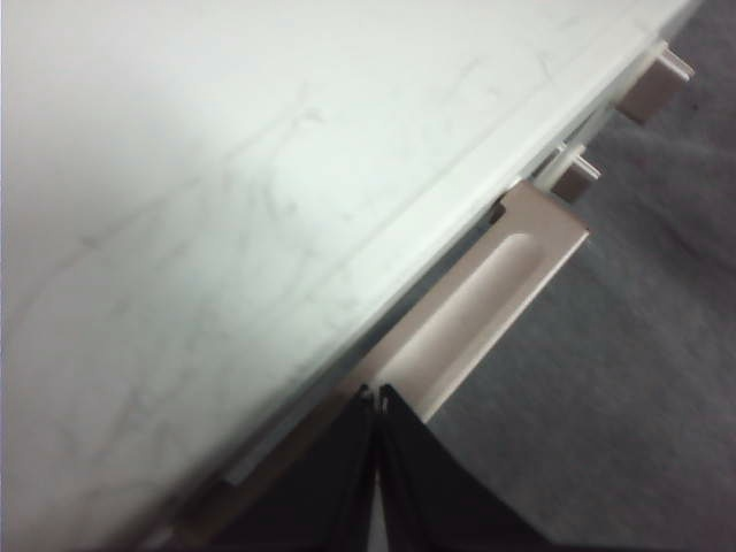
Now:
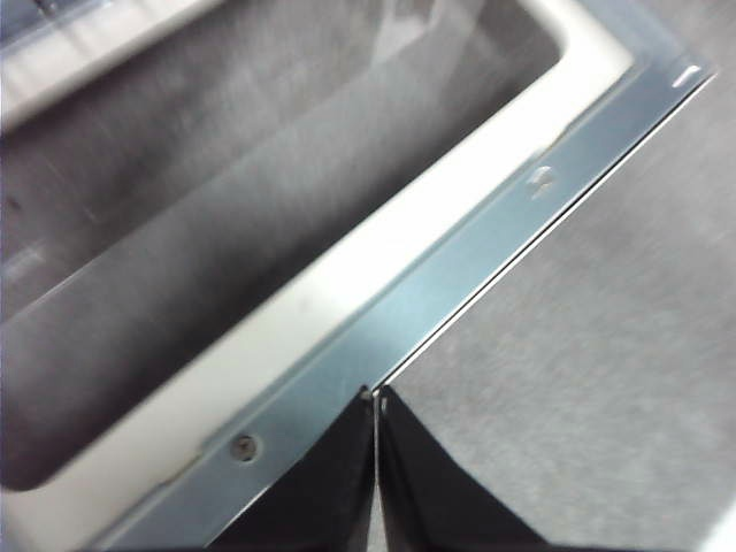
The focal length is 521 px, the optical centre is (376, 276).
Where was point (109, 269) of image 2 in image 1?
out of view
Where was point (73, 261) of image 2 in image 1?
out of view
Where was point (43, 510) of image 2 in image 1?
out of view
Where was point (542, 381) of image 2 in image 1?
out of view
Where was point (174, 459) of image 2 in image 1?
out of view
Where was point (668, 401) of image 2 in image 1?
out of view
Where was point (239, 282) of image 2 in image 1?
out of view
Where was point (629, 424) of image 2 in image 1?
out of view
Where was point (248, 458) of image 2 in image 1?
out of view
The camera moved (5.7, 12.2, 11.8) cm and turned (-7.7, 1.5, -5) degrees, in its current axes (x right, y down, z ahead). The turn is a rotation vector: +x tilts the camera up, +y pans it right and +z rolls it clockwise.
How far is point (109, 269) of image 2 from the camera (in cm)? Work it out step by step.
Same point in image 1: out of view, so can't triangulate
Depth by eye ≈ 18.4 cm
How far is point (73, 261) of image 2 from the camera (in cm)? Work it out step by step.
Same point in image 1: out of view, so can't triangulate
Depth by eye ≈ 18.2 cm
